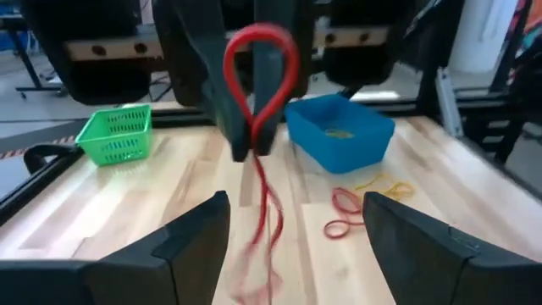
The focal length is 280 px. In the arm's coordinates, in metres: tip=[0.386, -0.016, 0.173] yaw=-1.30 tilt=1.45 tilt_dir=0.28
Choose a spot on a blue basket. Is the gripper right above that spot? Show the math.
Blue basket: pixel (334, 140)
Where the gripper would land: below the image
Gap right in the image ≈ 0.075 m
Gap up in the image ≈ 0.278 m
Image right, in the arm's axes = (cos(yaw), sin(yaw)) = (cos(-1.30), sin(-1.30)) = (0.267, -0.964)
Image up, in the arm's axes = (-sin(yaw), cos(yaw)) = (0.964, 0.267)
Move = gap right · image right + gap up · image up = 0.075 · (0.267, -0.964) + 0.278 · (0.964, 0.267) = (0.288, 0.002) m
New position = tip + move = (0.386, -0.016) + (0.288, 0.002) = (0.674, -0.014) m
Distance to move = √(0.288² + 0.002²) = 0.288 m
Lined up (within 0.02 m)? 0.288 ≥ 0.02, so no
